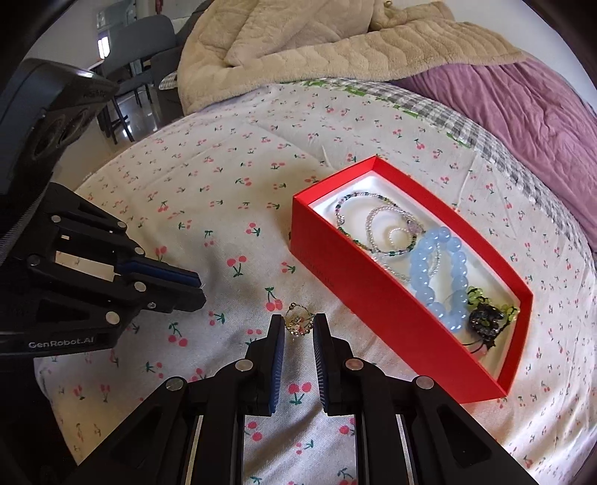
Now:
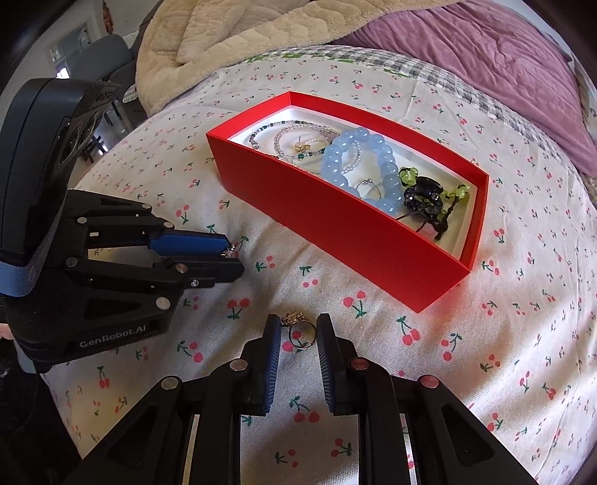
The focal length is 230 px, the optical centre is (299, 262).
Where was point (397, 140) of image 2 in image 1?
[470, 245]
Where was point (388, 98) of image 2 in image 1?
[447, 168]
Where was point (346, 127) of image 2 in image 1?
[427, 218]
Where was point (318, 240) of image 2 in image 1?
[387, 338]
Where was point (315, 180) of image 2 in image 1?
[420, 308]
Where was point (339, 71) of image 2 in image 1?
[403, 124]
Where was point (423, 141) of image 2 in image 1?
[490, 250]
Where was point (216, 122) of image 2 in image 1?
[274, 155]
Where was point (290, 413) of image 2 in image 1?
[338, 482]
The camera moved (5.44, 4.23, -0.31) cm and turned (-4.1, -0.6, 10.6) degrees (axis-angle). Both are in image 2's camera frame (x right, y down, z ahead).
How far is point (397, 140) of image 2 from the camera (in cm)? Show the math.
Match in image 1: (470, 245)
Lens distortion: too large to triangulate
Estimated depth ≈ 14.0 cm
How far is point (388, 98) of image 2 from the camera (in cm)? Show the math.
Match in image 1: (447, 168)
Lens distortion: too large to triangulate
Estimated depth ≈ 23.9 cm
